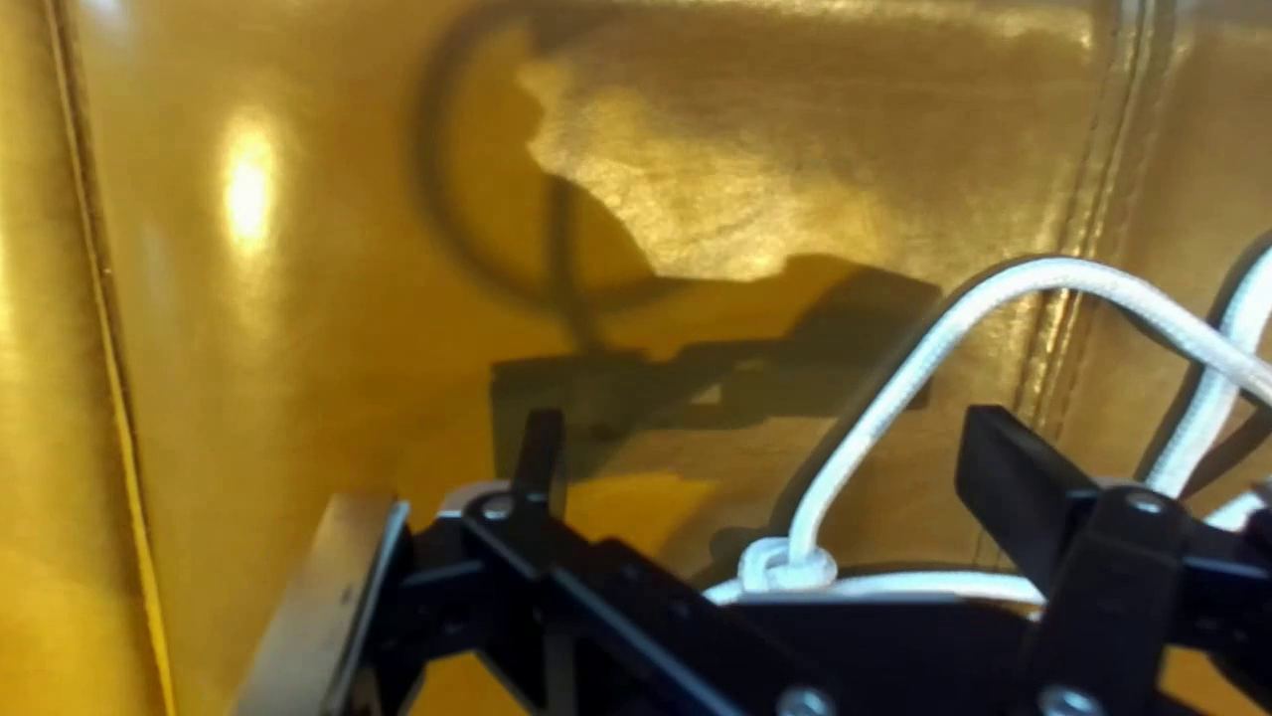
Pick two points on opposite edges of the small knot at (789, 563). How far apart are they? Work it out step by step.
True size ~ 2.3 cm
Opposite edges: (739, 565), (834, 562)
Size in pixels = sqrt((834 - 739)**2 + (565 - 562)**2) = 95 px
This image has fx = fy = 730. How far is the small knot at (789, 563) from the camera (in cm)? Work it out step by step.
Depth = focal length * true size / size in pixels = 730 * 2.3 / 95 = 17.7 cm
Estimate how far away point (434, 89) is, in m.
0.15
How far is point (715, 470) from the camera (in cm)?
17.6
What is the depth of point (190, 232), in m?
0.16
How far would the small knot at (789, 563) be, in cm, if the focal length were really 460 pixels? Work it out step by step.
Depth = focal length * true size / size in pixels = 460 * 2.3 / 95 = 11.1 cm
